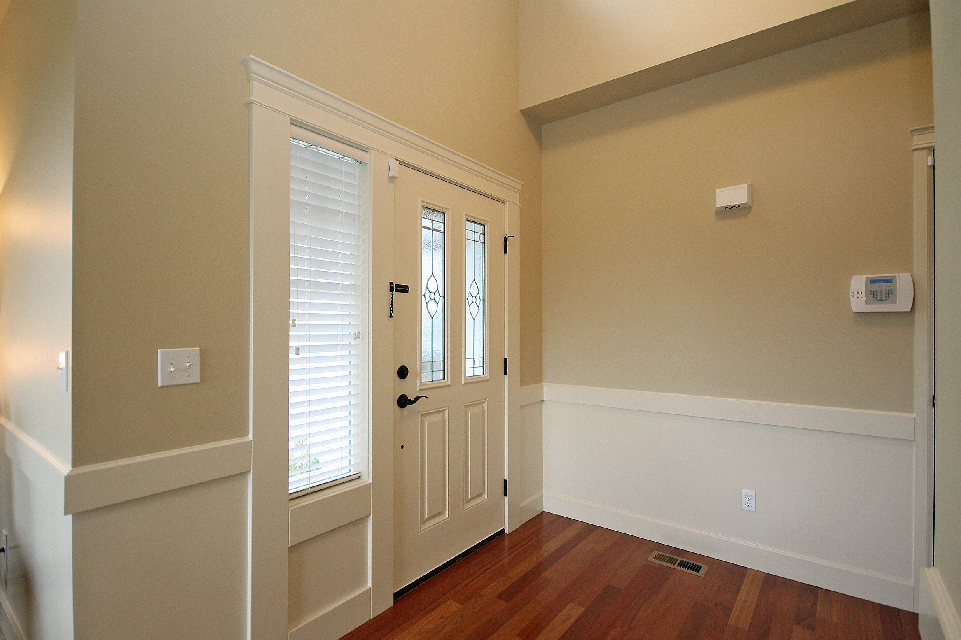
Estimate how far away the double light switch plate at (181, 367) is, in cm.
157.1
